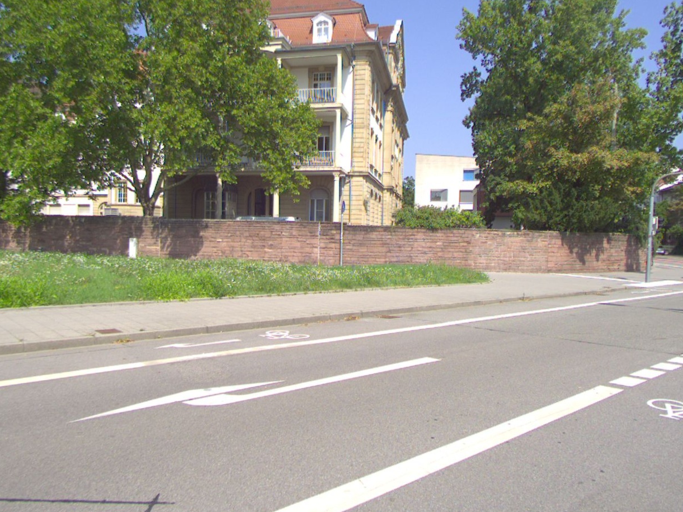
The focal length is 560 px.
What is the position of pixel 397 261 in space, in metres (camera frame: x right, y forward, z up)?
(2.41, 24.34, -0.22)

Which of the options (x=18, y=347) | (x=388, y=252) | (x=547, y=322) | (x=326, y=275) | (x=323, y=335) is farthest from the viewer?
(x=388, y=252)

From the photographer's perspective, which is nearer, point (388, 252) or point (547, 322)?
point (547, 322)

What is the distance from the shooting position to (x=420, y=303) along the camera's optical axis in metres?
14.0

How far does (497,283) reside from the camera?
20492 mm

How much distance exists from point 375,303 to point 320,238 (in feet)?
52.7

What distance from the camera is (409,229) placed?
29576mm

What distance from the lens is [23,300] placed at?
33.1 ft

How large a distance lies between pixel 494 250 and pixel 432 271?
39.1ft

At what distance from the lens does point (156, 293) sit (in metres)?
12.1

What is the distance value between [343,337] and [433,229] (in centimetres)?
2124

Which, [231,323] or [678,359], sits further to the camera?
[231,323]

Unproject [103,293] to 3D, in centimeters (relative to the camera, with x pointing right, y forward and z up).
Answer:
(-507, 1144, -77)

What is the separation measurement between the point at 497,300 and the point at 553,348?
7655 mm

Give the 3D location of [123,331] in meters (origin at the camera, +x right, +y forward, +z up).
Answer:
(-3.44, 8.51, -1.15)

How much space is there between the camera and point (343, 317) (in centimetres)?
1181

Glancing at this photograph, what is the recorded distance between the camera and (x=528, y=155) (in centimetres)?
3438

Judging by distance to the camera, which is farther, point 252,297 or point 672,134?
point 672,134

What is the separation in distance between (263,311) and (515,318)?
18.1 feet

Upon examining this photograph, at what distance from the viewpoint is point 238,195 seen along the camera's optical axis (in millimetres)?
43246

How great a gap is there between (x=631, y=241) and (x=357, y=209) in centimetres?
1800

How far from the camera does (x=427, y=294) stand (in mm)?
15878

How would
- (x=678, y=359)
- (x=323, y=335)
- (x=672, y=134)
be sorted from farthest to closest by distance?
(x=672, y=134) → (x=323, y=335) → (x=678, y=359)
